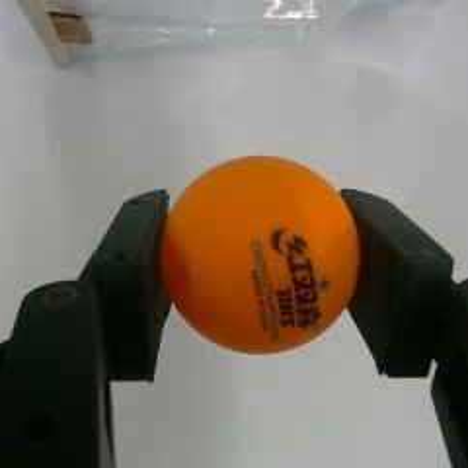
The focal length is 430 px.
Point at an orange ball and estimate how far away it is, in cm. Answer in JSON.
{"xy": [260, 240], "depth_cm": 8.1}
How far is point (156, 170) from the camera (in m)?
0.280
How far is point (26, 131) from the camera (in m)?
0.278
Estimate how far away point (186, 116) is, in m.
0.275
